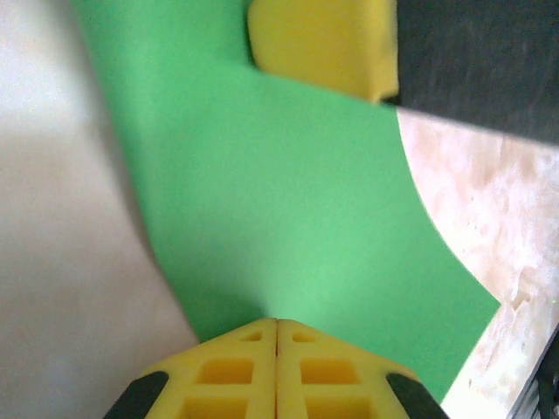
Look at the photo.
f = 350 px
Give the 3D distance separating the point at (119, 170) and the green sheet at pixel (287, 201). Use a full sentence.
From the point at (119, 170) to the green sheet at pixel (287, 201) it is 4.5 centimeters.

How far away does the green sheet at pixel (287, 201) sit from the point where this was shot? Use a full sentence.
The camera's distance to the green sheet at pixel (287, 201) comes out to 9.7 centimeters.

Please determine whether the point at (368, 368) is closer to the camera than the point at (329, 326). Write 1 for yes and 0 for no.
1

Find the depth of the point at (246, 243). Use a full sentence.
The distance from the camera to the point at (246, 243) is 8.9 centimeters.

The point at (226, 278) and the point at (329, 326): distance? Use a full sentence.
A straight line from the point at (226, 278) to the point at (329, 326) would be 4.3 centimeters long.

